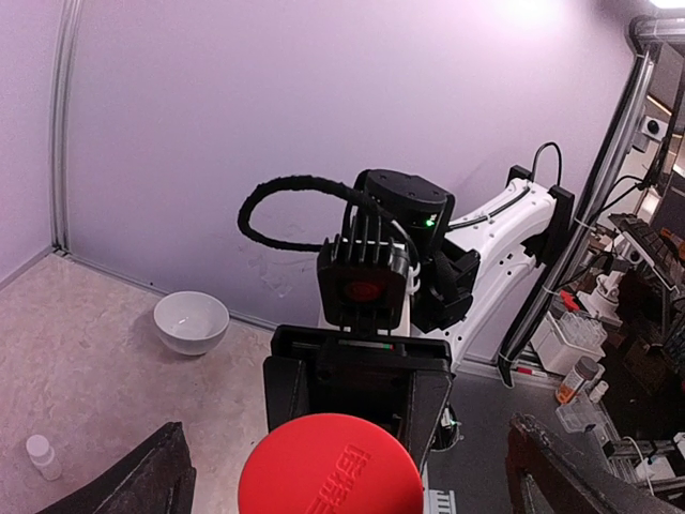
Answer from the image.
[request] Sliding the cap seen at (330, 468) toward the tiny bottle seen at (41, 456)? Push it left or right, as the camera sees it?
[reply] Left
[request] For a viewer looking at a mirror reflection of this photo, which item sits on the right-hand side, the cap seen at (330, 468) or the tiny bottle seen at (41, 456)?
[reply] The tiny bottle
[request] If the arm drove the camera straight at either of the cap seen at (330, 468) or the tiny bottle seen at (41, 456) at the same speed, which would leave more time to stop before impact?
[reply] The tiny bottle
[request] If both were identical tools, which would look larger to this wrist camera, the cap seen at (330, 468) or the tiny bottle seen at (41, 456)?
[reply] The cap
